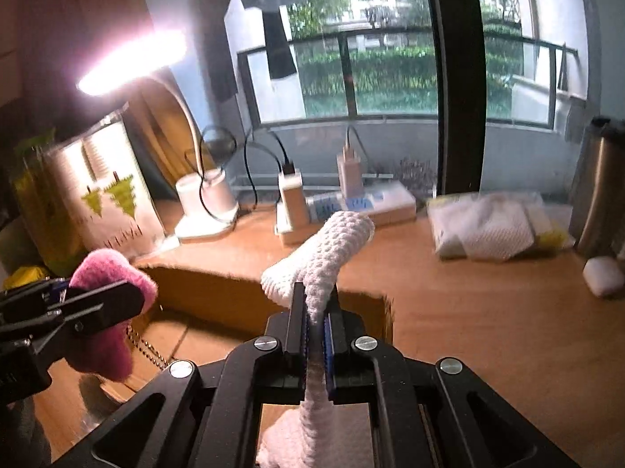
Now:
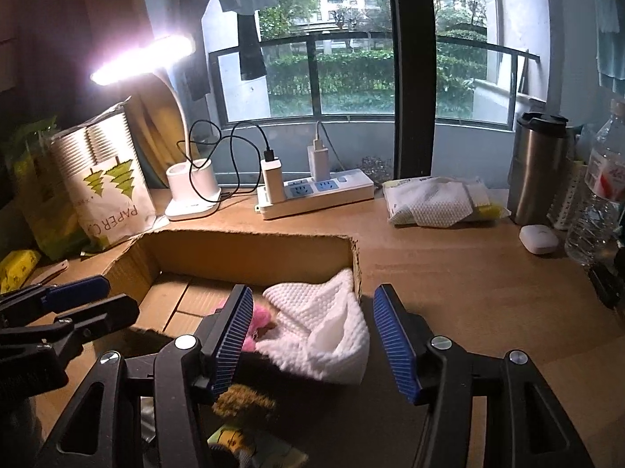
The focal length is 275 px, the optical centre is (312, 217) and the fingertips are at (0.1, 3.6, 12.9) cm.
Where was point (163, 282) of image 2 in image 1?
[161, 320]
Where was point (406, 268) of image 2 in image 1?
[453, 320]
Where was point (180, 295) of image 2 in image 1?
[178, 339]
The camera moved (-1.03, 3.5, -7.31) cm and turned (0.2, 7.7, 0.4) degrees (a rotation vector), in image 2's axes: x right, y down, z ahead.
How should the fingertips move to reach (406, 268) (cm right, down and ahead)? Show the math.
Match in image 1: (453, 320)
Lens distortion: too large to triangulate
Depth by eye: about 30.7 cm
Right of the camera: about 11.2 cm
Down from the camera: about 6.1 cm
Offset = (right, down, depth) - fingertips = (11.2, 6.1, 30.7) - (0.1, 3.6, 12.9) = (11.1, 2.5, 17.8) cm
If I closed now, would that point be between the fingertips? no
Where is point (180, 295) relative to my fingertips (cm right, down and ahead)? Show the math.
Match in image 1: (178, 339)
Lens distortion: too large to triangulate
Depth by eye: about 29.1 cm
Right of the camera: about -15.8 cm
Down from the camera: about 9.4 cm
Offset = (right, down, depth) - fingertips = (-15.8, 9.4, 29.1) - (0.1, 3.6, 12.9) = (-15.9, 5.8, 16.2) cm
If I closed now, would that point be between the fingertips? no
